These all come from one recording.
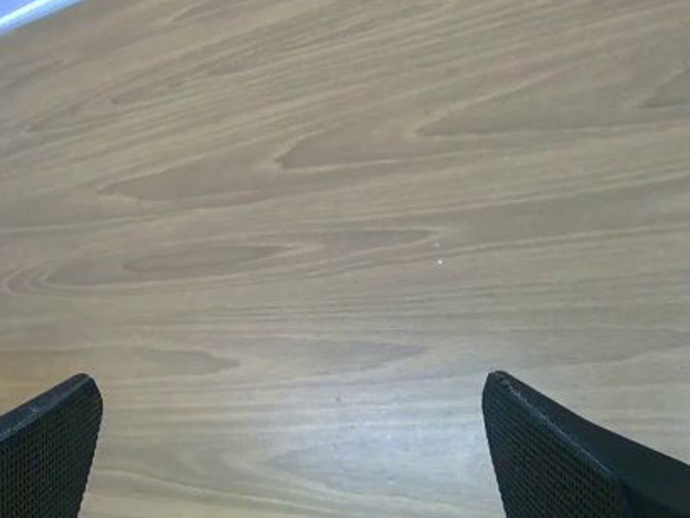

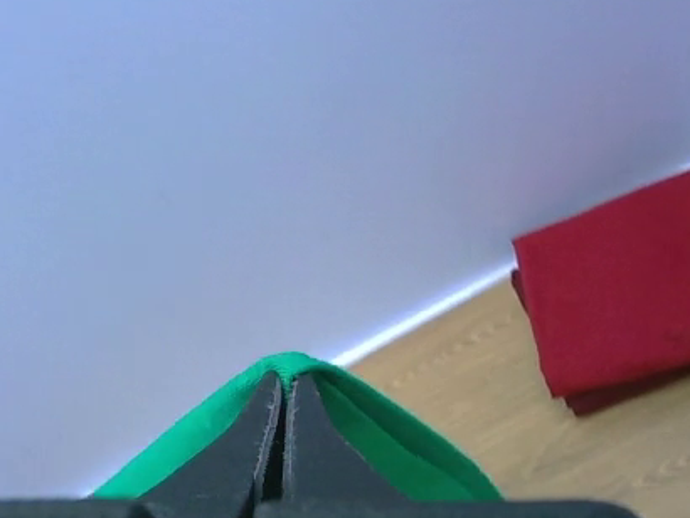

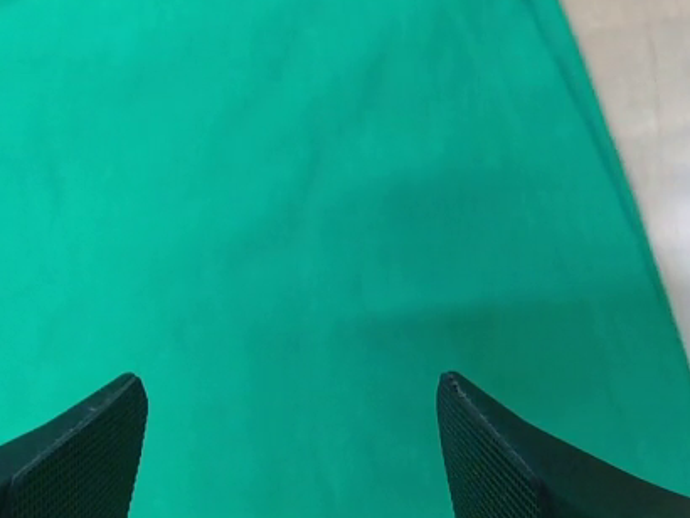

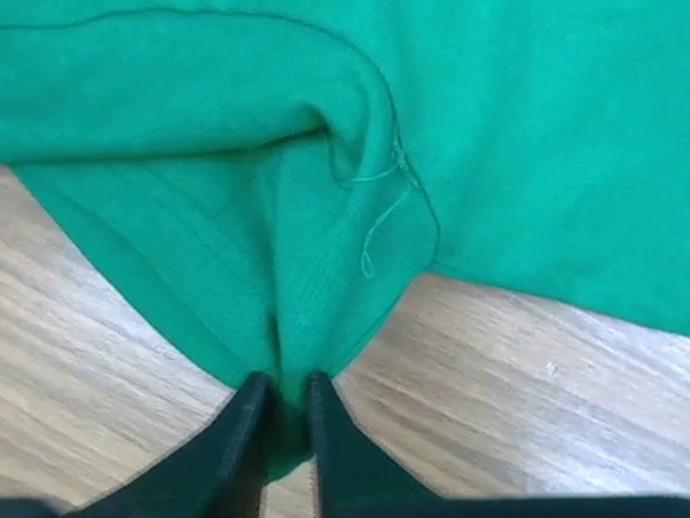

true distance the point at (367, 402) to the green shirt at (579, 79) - 4 inches
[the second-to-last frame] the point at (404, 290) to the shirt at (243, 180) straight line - 3 inches
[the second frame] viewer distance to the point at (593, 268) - 27 inches
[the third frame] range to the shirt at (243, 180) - 9 inches
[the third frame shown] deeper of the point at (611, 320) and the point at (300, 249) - The point at (300, 249)
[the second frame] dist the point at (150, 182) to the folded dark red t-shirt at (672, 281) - 20 inches
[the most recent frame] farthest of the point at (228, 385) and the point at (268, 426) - The point at (228, 385)
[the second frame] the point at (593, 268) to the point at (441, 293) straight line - 8 inches
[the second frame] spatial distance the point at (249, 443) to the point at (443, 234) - 27 inches
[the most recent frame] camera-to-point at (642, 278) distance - 8 inches
